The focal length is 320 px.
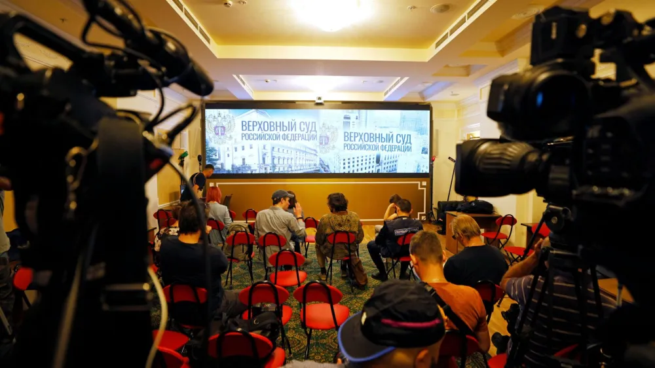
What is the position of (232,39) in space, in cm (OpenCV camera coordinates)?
(-122, -185, 408)

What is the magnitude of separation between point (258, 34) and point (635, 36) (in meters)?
3.94

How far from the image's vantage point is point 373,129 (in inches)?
296

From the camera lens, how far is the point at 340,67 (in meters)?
4.72

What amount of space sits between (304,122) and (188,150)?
9.27 ft

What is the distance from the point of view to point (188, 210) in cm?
221

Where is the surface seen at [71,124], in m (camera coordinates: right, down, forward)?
(-0.37, -0.09, 0.46)

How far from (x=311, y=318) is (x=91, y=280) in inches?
76.9

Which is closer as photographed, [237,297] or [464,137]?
[237,297]

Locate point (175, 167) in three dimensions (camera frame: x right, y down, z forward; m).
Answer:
(-0.30, -0.03, 0.64)

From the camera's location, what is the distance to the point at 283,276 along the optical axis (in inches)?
119

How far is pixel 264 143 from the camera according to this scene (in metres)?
7.43

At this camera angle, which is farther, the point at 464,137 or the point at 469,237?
the point at 464,137

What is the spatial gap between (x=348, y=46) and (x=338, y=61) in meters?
0.23

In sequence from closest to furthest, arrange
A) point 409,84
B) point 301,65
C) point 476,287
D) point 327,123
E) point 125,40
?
point 125,40 < point 476,287 < point 301,65 < point 409,84 < point 327,123

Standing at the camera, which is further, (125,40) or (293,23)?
(293,23)

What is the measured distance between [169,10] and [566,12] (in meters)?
3.17

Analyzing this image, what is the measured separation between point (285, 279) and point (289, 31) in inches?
113

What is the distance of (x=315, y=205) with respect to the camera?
7.56m

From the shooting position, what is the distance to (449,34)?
3.67 metres

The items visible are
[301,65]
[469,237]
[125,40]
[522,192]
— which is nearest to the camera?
[125,40]

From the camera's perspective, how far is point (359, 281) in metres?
3.63

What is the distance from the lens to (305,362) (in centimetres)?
108
